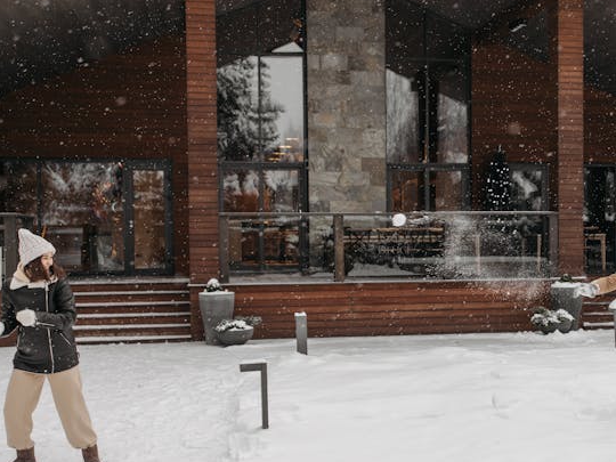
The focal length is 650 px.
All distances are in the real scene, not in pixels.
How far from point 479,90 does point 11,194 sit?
400 inches

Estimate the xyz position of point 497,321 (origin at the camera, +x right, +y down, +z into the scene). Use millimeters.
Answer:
(3086, 1465, 10430)

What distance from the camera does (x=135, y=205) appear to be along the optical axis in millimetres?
14015

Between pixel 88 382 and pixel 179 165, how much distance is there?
23.5 feet

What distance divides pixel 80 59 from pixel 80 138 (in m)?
1.60

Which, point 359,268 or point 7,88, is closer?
point 359,268

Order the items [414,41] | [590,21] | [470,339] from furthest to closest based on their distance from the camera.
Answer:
[414,41]
[590,21]
[470,339]

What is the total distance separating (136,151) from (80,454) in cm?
959

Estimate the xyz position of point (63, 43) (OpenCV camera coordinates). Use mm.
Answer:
(-4569, -3506, 12576)

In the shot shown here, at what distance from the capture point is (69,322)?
15.5ft

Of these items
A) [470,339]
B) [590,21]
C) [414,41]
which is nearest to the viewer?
[470,339]

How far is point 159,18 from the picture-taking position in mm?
13169

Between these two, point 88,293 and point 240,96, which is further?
point 240,96

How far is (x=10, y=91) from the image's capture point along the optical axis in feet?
45.0

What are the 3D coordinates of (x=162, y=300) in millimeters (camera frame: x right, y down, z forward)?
(-2381, 1144, 10923)

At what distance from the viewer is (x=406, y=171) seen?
14019 millimetres

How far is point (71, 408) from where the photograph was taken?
4.69 m

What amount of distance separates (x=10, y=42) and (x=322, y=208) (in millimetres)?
6370

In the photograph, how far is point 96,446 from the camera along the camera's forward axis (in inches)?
192

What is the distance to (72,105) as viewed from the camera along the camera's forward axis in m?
13.9

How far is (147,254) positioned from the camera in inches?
549

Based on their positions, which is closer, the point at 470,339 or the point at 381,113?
the point at 470,339

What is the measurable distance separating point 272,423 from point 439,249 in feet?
18.8
